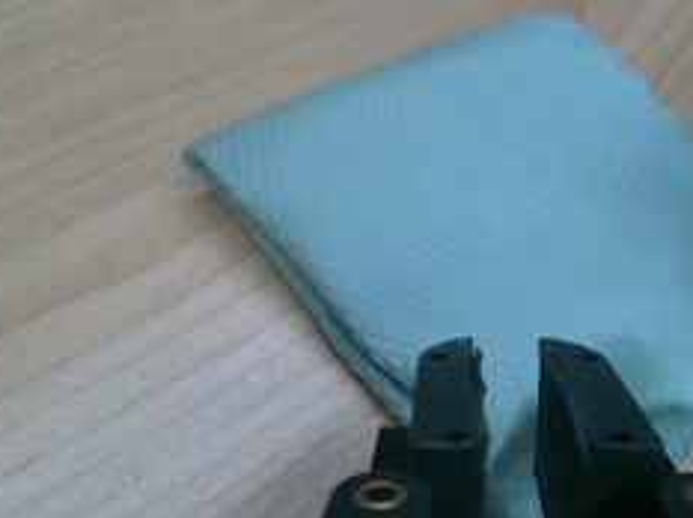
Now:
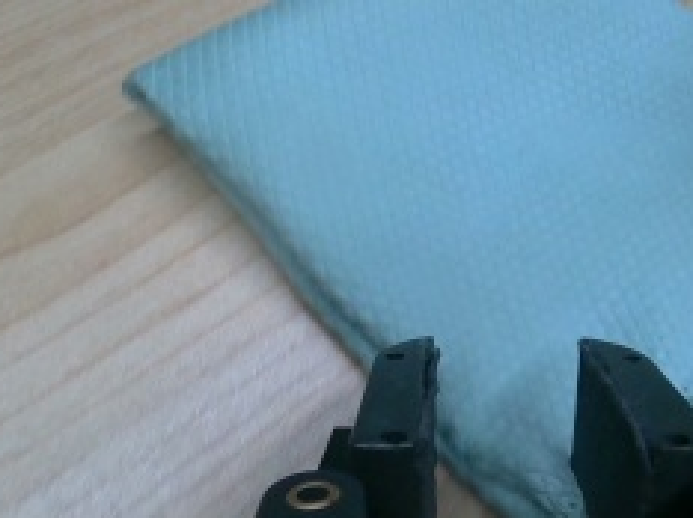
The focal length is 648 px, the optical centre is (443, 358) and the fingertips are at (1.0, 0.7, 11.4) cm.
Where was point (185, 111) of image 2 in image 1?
[241, 181]
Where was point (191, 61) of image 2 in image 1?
[247, 138]
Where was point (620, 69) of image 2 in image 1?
[611, 159]
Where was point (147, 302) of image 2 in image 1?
[196, 344]
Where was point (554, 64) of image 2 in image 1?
[555, 152]
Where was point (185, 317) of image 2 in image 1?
[230, 359]
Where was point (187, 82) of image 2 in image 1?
[243, 156]
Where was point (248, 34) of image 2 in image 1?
[296, 117]
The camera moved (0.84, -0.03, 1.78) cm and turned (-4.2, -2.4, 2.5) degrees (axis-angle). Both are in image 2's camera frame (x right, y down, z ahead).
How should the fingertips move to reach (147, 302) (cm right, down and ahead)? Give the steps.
Match in image 1: (196, 344)
Lens distortion: small
Without the rotation = (196, 344) rotated by (4.2, 2.4, -2.5) degrees = (224, 307)
Disparity in x = 224 - 147 = 77 px
Pixels from centre = 224 - 443 = -219 px
Depth = (focal length · move right - pixels from centre · move ahead) / disparity = (648 · 0.84 - (-219) · 1.78) / 77 = (544.32 - (-389.82)) / 77 = 934.14 / 77 = 12.1 cm
Right of the camera = (x - centre x) · depth / focal length = (147 - 443) · 12.1 / 648 = -5.5 cm
Down from the camera = (y - centre y) · depth / focal length = (302 - 358) · 12.1 / 648 = -1.0 cm
Offset = (right, down, depth) - fingertips = (-5.5, -1.0, 12.1) - (1.0, 0.7, 11.4) = (-6.5, -1.7, 0.7) cm
Would closing now pinch that exact spot? no
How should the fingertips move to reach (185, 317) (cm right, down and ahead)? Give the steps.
Match in image 1: (230, 359)
Lens distortion: small
Without the rotation = (230, 359) rotated by (4.2, 2.4, -2.5) degrees = (258, 320)
Disparity in x = 258 - 185 = 73 px
Pixels from centre = 258 - 443 = -185 px
Depth = (focal length · move right - pixels from centre · move ahead) / disparity = (648 · 0.84 - (-185) · 1.78) / 73 = (544.32 - (-329.3)) / 73 = 873.62 / 73 = 12.0 cm
Right of the camera = (x - centre x) · depth / focal length = (185 - 443) · 12.0 / 648 = -4.8 cm
Down from the camera = (y - centre y) · depth / focal length = (317 - 358) · 12.0 / 648 = -0.8 cm
Offset = (right, down, depth) - fingertips = (-4.8, -0.8, 12.0) - (1.0, 0.7, 11.4) = (-5.8, -1.5, 0.6) cm
Would closing now pinch that exact spot? no
